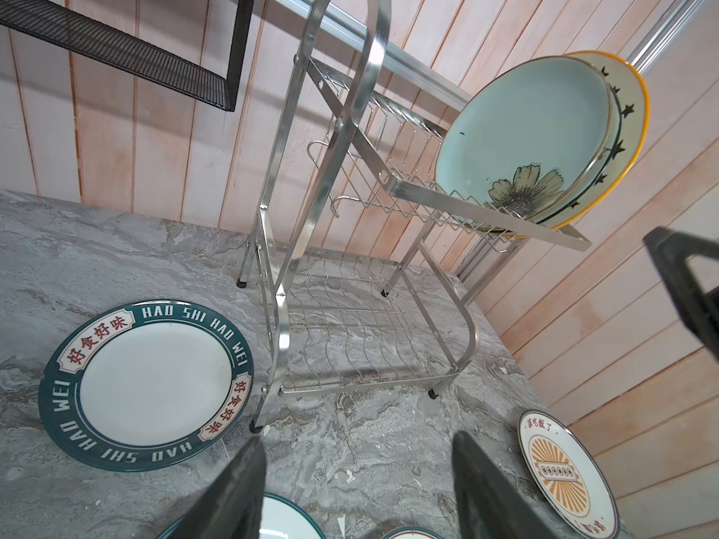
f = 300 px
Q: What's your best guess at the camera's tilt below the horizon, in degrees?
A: 33
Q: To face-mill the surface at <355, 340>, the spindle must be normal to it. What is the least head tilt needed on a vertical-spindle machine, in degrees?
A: 0
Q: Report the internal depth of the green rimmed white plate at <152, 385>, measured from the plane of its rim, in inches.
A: 0.7
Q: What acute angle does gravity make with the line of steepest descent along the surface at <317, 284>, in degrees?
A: 89
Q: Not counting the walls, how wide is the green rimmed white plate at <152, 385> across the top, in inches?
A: 7.1
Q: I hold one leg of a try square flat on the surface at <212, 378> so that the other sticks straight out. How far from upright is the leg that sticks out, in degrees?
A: 10
